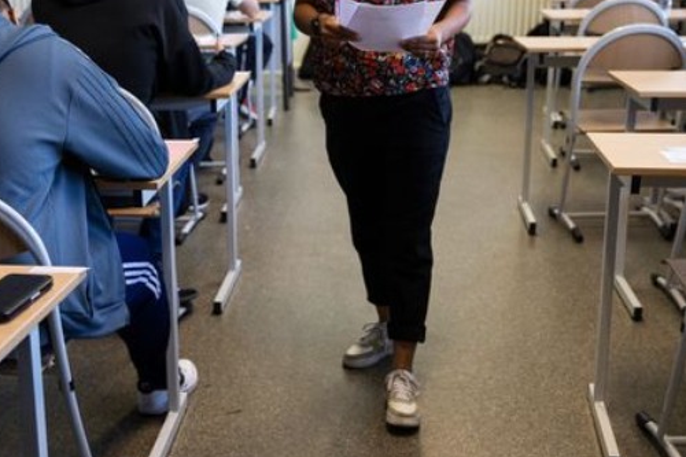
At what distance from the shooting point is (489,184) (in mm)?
5067

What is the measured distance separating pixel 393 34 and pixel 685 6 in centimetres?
456

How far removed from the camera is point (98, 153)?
2.08 metres

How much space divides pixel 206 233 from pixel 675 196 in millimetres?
2130

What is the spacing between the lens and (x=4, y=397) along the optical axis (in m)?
2.78

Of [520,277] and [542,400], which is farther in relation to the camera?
[520,277]

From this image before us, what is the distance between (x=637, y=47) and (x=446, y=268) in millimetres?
1155

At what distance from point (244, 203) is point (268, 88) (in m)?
3.11

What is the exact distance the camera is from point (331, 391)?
2854mm

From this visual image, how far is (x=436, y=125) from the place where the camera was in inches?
102

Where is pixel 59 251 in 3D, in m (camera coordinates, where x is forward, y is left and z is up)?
(2.05, 0.56, -0.05)

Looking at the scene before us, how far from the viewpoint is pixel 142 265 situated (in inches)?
95.0

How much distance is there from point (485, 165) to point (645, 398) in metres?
2.76

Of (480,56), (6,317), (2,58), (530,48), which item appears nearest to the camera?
(6,317)

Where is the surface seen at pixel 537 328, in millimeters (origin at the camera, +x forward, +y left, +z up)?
(3298, -612, -317)

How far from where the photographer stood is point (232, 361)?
305cm

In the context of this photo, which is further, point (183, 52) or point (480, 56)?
point (480, 56)

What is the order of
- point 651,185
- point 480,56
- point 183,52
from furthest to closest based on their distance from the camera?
point 480,56
point 183,52
point 651,185

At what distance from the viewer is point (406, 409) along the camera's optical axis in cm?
262

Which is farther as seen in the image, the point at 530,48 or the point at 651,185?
the point at 530,48

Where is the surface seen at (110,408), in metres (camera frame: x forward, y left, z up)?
(2.74, 0.62, -0.48)

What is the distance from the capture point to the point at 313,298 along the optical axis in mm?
3572

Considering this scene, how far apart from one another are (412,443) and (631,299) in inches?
48.4
